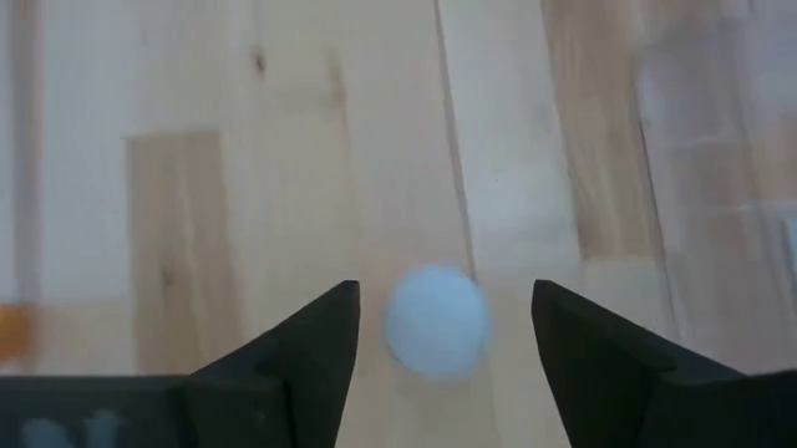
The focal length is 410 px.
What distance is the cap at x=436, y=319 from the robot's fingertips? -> Something like 1.0 cm.
